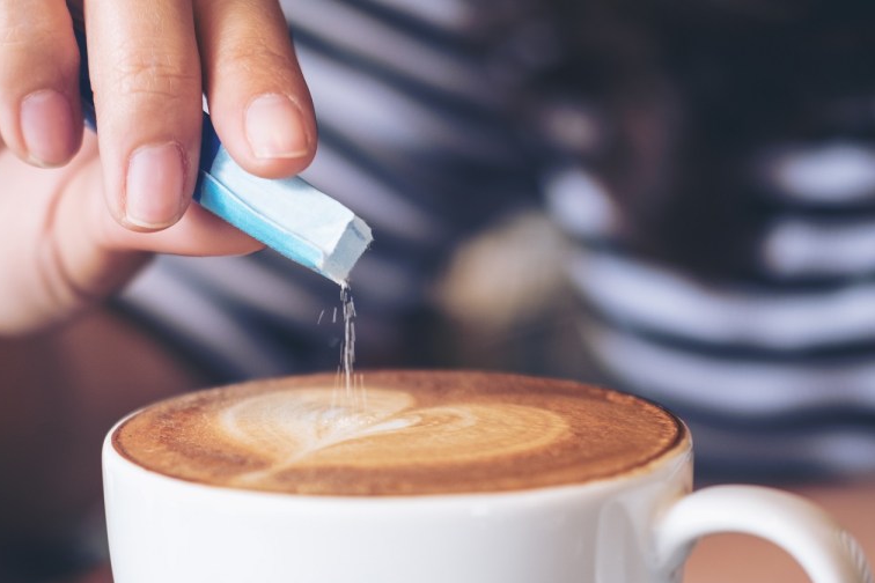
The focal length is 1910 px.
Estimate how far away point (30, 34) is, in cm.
35.2
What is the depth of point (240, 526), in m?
0.29
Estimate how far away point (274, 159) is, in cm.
32.8
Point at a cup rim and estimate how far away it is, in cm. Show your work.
Pixel: (480, 494)
Opposite edges: (105, 460), (693, 452)
Size in pixels = sqrt((693 - 105)^2 + (460 - 452)^2) = 588 px
Physical size ≈ 9.4 cm
Depth = focal length * physical size / size in pixels = 1910 * 9.4 / 588 = 30.5 cm
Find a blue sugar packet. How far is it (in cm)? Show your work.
Pixel: (269, 203)
Opposite edges: (82, 86), (357, 258)
Size in pixels = sqrt((357 - 82)^2 + (258 - 86)^2) = 324 px
Physical size ≈ 5.6 cm
Depth = focal length * physical size / size in pixels = 1910 * 5.6 / 324 = 33.0 cm
